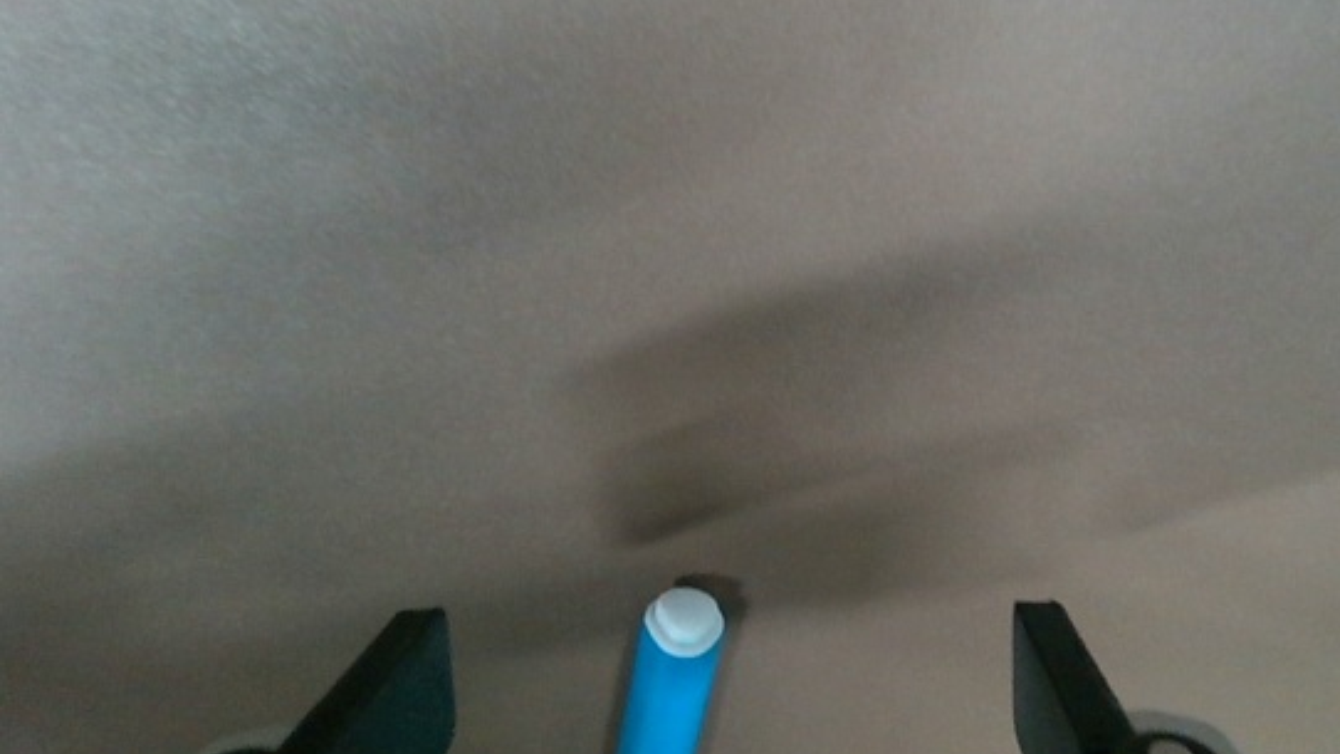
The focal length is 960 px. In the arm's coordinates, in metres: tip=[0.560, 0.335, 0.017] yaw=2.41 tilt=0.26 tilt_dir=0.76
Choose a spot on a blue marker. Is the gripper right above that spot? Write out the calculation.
Blue marker: at (683, 624)
Spot straight below the gripper: (741, 542)
Error right in the image ≈ -0.011 m
Error up in the image ≈ -0.012 m
Image right, in the arm's axes = (cos(yaw), sin(yaw)) = (cos(2.41), sin(2.41)) = (-0.744, 0.668)
Image up, in the arm's axes = (-sin(yaw), cos(yaw)) = (-0.668, -0.744)
Move = error right · image right + error up · image up = -0.011 · (-0.744, 0.668) + (-0.012) · (-0.668, -0.744) = (0.016, 0.002) m
Goal = tip + move = (0.560, 0.335) + (0.016, 0.002) = (0.576, 0.337) m
Distance to move = √(0.016² + 0.002²) = 0.016 m
Lined up (within 0.02 m)? 0.016 < 0.02, so yes
